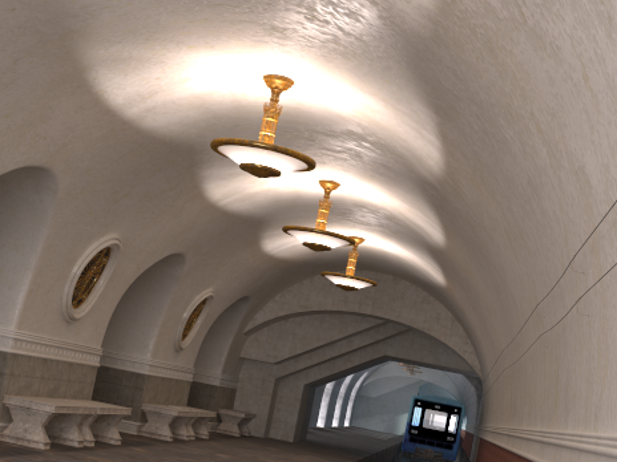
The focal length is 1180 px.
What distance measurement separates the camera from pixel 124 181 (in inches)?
532

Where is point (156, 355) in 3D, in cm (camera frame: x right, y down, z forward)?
(-249, 203, 1922)

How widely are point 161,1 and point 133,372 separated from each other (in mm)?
10547

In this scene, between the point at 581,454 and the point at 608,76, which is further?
the point at 581,454

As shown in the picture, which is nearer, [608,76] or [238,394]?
[608,76]

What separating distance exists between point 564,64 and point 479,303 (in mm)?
12039

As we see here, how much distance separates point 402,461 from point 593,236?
49766 millimetres

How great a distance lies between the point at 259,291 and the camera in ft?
78.4

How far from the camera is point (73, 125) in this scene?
37.2 feet

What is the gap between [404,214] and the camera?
1626 centimetres

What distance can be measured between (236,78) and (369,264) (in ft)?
43.3

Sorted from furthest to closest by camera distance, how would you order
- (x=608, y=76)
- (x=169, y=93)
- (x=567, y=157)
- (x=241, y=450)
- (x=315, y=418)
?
(x=315, y=418) → (x=241, y=450) → (x=169, y=93) → (x=567, y=157) → (x=608, y=76)

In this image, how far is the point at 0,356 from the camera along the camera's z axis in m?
13.0

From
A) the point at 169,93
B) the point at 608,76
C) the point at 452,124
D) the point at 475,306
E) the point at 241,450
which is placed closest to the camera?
the point at 608,76

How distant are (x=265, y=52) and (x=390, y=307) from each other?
1522 centimetres

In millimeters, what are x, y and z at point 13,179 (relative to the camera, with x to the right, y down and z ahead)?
(-3077, -531, 12378)

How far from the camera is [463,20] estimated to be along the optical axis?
267 inches

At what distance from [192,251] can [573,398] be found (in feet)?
37.6

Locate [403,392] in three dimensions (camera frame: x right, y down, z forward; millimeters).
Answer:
(5059, 8598, 62363)

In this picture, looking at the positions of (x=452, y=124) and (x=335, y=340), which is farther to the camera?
(x=335, y=340)

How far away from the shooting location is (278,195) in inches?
668

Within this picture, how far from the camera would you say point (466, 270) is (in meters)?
16.1

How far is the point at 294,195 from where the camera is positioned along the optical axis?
17.1 metres
